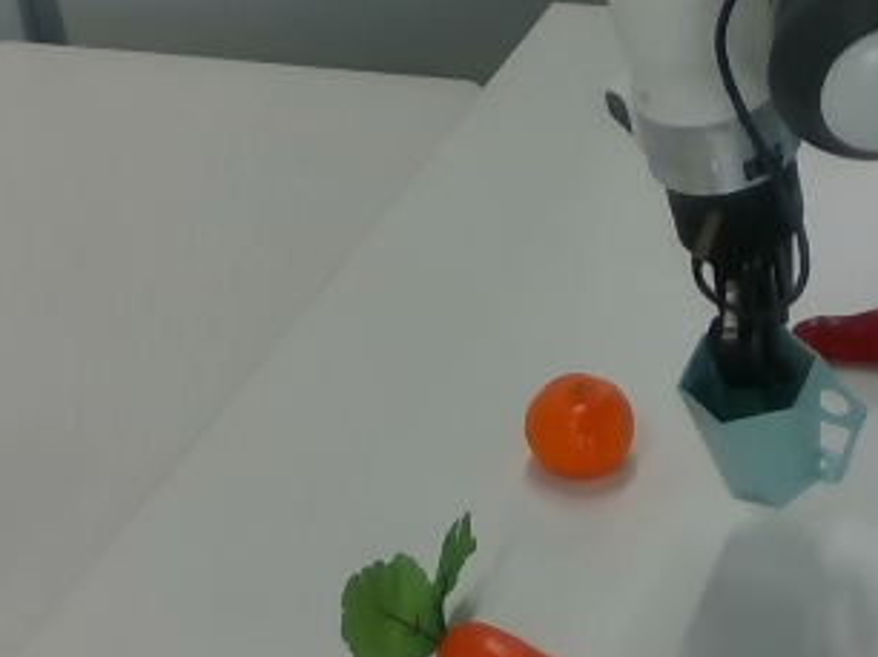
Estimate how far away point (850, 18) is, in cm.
78.9
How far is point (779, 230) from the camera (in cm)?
98.2
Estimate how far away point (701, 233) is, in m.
0.986
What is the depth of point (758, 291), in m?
1.017
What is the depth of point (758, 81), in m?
0.911
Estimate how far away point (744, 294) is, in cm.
100.3
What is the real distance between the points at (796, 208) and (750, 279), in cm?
4.8
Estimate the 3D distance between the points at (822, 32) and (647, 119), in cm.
15.6
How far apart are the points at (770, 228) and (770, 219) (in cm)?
0.6
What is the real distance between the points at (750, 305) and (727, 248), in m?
0.043
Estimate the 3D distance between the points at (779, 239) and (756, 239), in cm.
1.5
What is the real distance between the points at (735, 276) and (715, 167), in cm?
8.3
